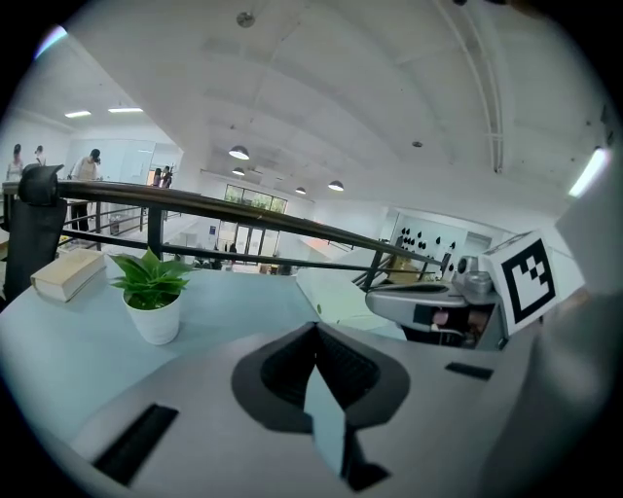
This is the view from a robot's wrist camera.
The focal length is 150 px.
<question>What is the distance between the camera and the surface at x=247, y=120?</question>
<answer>3.16 m</answer>
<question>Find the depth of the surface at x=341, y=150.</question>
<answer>4.02 m</answer>
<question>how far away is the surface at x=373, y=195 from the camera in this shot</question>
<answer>4.56 m</answer>
